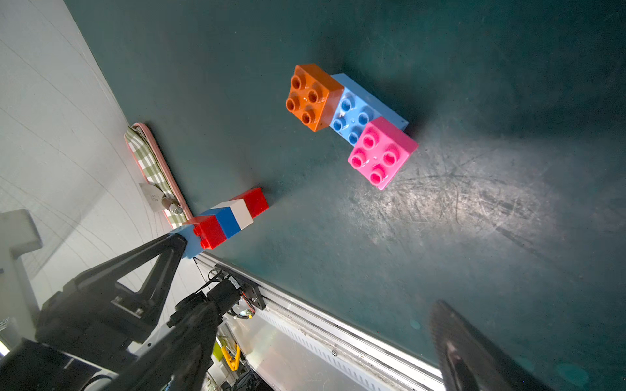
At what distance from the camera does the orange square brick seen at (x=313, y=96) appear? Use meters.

0.155m

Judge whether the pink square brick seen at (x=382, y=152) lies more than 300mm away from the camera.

no

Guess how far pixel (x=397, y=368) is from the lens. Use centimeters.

28.2cm

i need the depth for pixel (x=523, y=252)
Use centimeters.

14.7cm

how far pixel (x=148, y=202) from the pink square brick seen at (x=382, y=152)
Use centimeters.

75.6cm

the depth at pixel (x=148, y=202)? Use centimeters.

65.9cm

